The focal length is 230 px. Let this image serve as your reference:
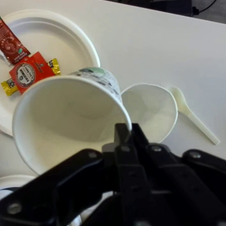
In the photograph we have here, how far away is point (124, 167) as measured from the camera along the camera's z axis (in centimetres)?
10.4

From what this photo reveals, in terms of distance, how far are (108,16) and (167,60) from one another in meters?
0.130

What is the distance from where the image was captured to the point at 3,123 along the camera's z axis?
39.2 cm

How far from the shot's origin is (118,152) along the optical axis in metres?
0.125

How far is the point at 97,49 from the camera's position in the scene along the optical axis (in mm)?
414

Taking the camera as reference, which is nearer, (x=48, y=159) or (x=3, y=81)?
(x=48, y=159)

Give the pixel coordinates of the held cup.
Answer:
(68,116)

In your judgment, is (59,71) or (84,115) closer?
(84,115)

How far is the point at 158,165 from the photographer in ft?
0.369

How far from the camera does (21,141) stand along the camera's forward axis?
0.597 ft

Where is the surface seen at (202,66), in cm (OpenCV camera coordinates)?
(15.8, -8.2, 44.1)

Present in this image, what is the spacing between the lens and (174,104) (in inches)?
12.87

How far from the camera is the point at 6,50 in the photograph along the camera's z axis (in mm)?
379

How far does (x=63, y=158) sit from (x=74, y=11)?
288mm

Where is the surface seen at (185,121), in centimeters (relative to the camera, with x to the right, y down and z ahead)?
(13.2, 1.6, 45.0)

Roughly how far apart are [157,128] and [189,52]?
166 mm

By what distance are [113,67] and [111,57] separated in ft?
0.059

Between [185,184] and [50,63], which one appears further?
[50,63]
